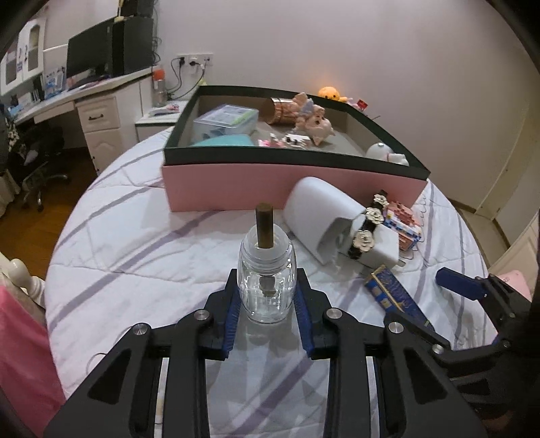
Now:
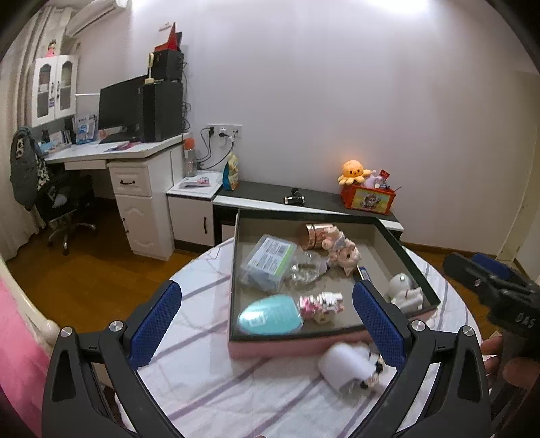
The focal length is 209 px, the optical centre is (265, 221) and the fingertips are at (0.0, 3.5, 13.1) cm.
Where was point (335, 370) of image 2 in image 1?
[310, 211]
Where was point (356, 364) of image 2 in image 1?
[340, 200]
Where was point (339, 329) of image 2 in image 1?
[309, 153]
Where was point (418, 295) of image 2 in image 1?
[402, 159]
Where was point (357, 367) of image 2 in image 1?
[342, 204]
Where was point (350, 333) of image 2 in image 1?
[324, 166]
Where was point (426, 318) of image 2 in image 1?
[414, 197]
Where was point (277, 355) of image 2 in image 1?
[230, 208]
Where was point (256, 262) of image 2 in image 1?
[212, 118]
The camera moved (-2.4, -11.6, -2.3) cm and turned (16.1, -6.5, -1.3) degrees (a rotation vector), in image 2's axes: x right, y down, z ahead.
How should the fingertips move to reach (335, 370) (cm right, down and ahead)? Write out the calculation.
In image 1: (310, 211)
Lens distortion: too large to triangulate
Depth by eye ≈ 16.1 cm
Right of the camera ≈ 7.1 cm
Down from the camera ≈ 15.0 cm
From the fingertips = (right, down, depth) - fingertips = (7.1, 15.0, 16.1) - (0.0, 3.5, 13.1) = (7.1, 11.5, 3.0) cm
Would closing now pinch that exact spot? no
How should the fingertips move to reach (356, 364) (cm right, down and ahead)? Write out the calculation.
In image 1: (340, 200)
Lens distortion: too large to triangulate
Depth by eye ≈ 15.3 cm
Right of the camera ≈ 9.0 cm
Down from the camera ≈ 13.9 cm
From the fingertips = (right, down, depth) - fingertips = (9.0, 13.9, 15.3) - (0.0, 3.5, 13.1) = (9.0, 10.4, 2.2) cm
Would closing now pinch that exact spot? no
